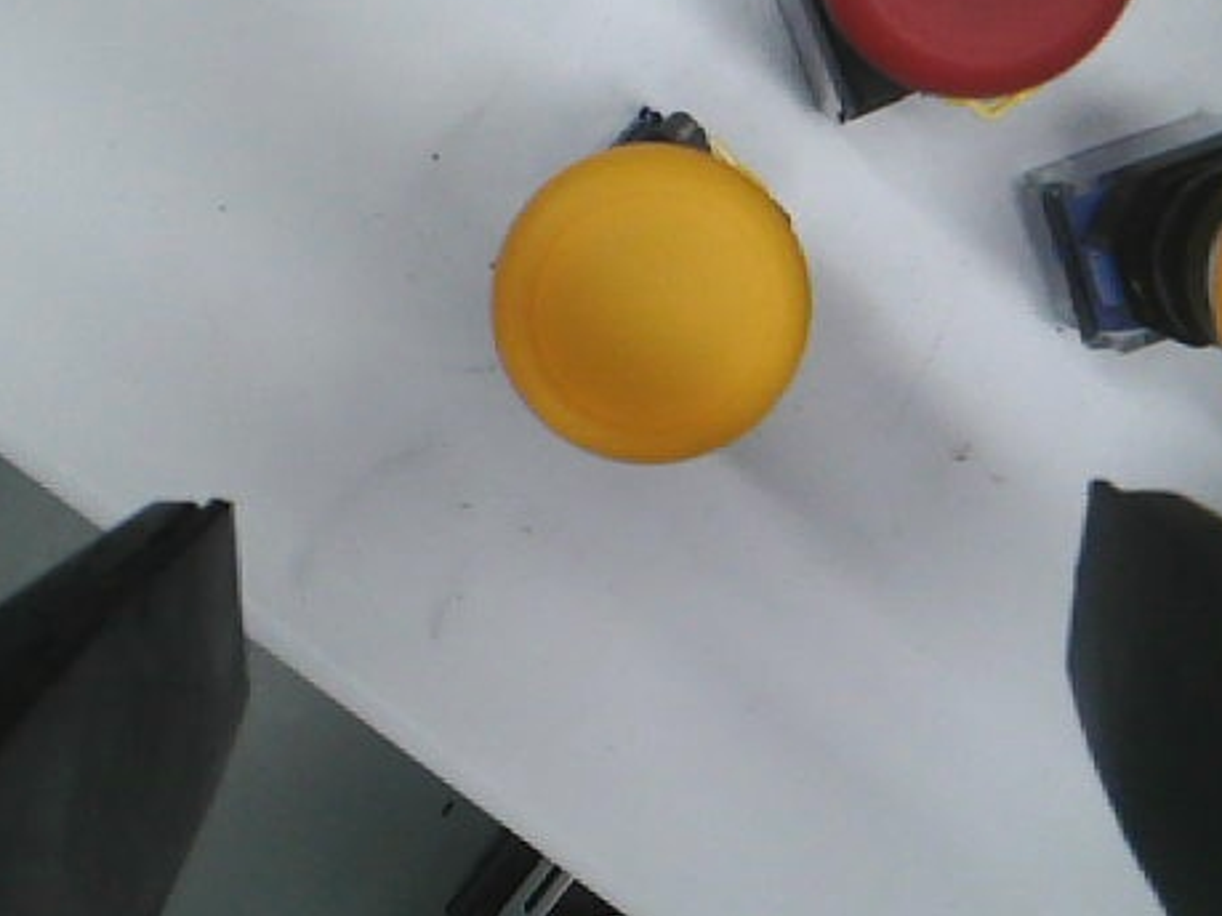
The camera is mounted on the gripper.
Please tell me the depth of the yellow button at (650, 272) as seen from the camera. In inches, please. Answer: Its depth is about 6.0 inches.
Hey, how wide's the yellow button at (650, 272) in inches? Answer: 1.5 inches wide.
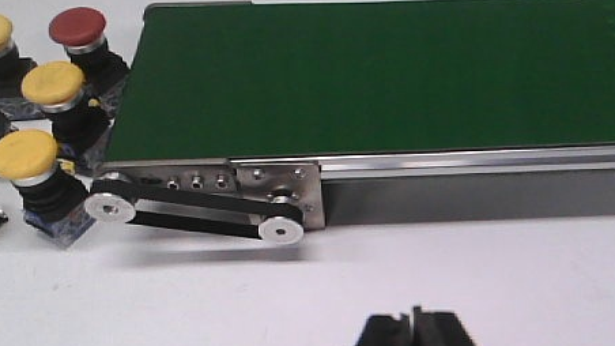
Please tell me the depth of the red button at (78, 26) as seen from the camera. In inches, please. Answer: Its depth is about 18.4 inches.
Hey, how wide's the red button at (78, 26) in inches? Answer: 1.5 inches wide.
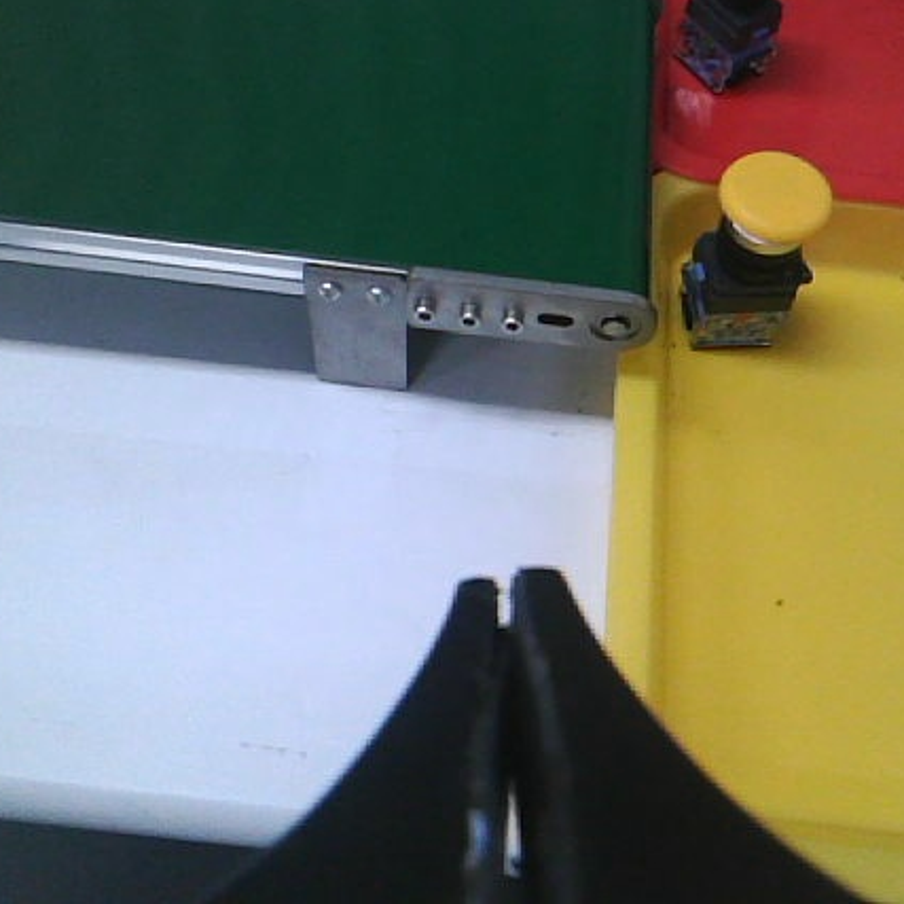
Please tell me the depth of the yellow button as seen from the camera. In inches, please. Answer: Its depth is about 13.6 inches.
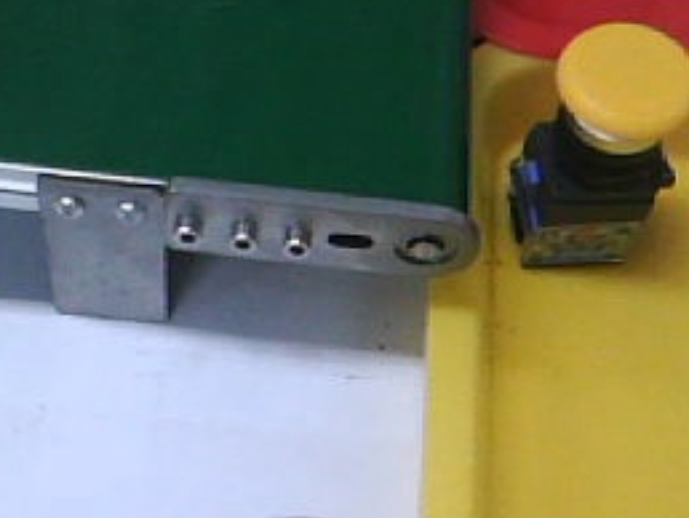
Please tell me the depth of the yellow button at (623, 76) as seen from the camera. In inches, please. Answer: Its depth is about 13.7 inches.
